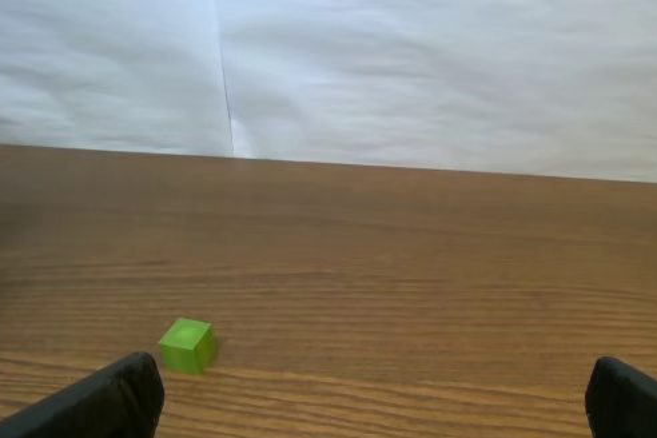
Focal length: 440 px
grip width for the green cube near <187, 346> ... 4 cm
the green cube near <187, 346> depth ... 30 cm
